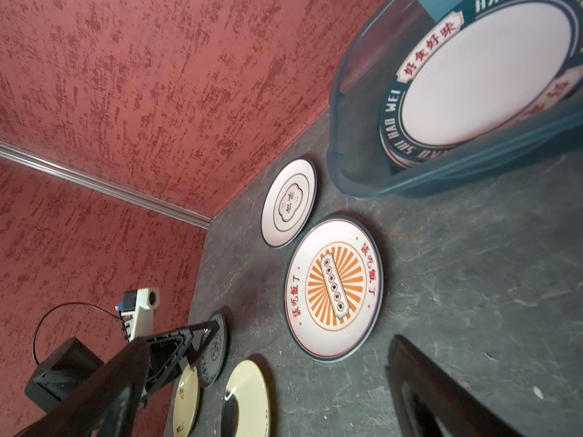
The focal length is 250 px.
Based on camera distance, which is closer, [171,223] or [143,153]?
[143,153]

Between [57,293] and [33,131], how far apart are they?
0.443m

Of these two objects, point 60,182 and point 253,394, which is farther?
point 60,182

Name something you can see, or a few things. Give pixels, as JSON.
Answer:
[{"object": "patterned plate", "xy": [215, 348]}]

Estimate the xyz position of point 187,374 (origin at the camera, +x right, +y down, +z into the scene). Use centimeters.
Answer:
(-28.1, 38.9, 63.4)

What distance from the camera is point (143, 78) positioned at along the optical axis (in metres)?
0.480

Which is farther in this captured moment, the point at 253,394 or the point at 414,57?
the point at 253,394

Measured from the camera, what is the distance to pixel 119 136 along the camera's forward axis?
0.620 meters

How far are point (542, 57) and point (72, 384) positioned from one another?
0.607m

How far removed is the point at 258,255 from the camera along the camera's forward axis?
0.561m

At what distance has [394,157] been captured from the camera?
0.308m

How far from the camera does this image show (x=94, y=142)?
639mm

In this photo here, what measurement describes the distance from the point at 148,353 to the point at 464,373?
9.62 inches

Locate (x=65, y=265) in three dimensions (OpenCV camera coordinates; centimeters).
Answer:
(-69.7, 13.6, 68.1)

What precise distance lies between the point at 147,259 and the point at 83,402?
0.907 metres

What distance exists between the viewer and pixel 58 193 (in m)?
0.722

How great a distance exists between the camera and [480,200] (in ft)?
0.821

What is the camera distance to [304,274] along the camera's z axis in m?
0.406
